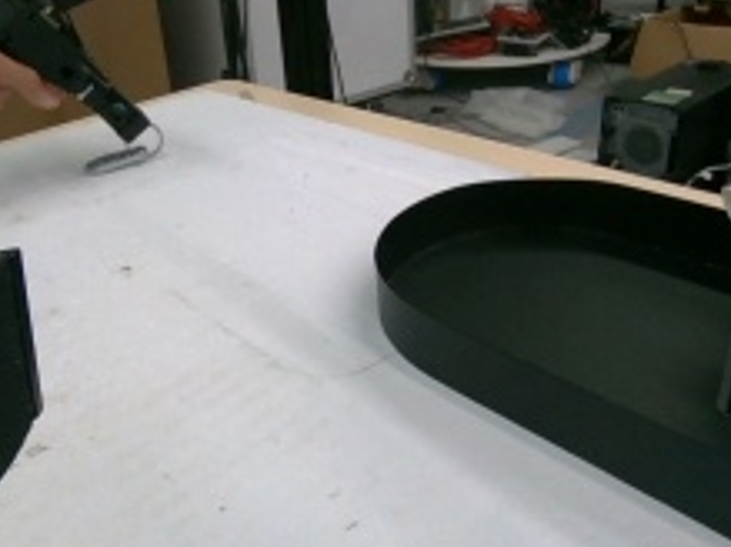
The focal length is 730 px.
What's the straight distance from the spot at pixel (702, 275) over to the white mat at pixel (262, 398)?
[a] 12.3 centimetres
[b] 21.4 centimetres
[b] 21.4 centimetres
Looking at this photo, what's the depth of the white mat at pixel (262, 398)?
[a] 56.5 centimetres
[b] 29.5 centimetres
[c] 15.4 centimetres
[b] 29.5 centimetres
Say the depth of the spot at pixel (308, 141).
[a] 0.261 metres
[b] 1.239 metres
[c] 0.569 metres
[c] 0.569 metres
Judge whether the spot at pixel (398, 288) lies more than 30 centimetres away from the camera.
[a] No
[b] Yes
[b] Yes
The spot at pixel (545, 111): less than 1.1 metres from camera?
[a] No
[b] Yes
[a] No
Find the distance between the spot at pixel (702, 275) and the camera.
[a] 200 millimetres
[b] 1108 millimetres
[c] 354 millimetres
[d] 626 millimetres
[c] 354 millimetres
